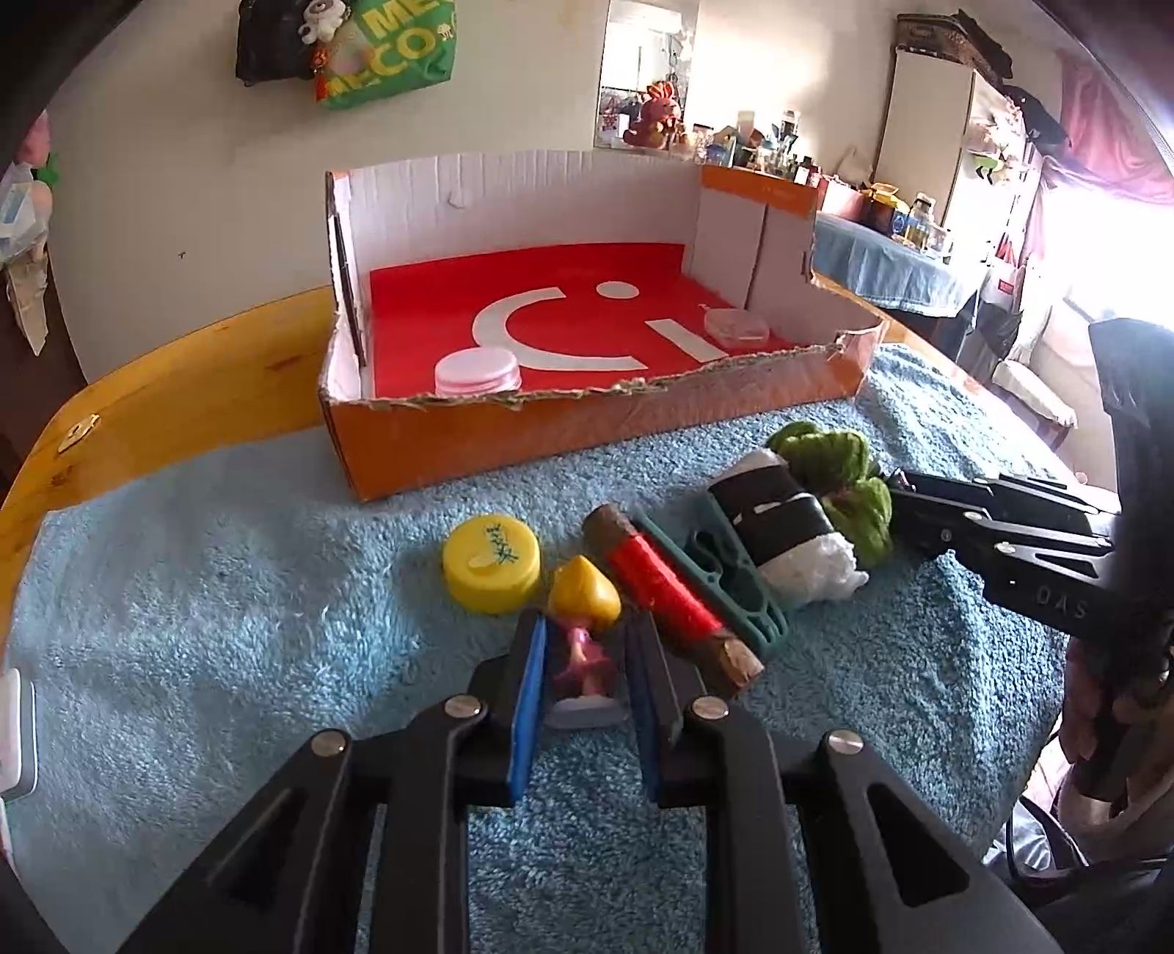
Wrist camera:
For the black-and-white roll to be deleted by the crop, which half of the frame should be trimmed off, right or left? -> right
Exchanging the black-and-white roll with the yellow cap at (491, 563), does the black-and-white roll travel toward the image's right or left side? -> left
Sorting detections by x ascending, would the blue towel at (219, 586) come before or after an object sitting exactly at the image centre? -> before
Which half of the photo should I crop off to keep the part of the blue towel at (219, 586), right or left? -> right
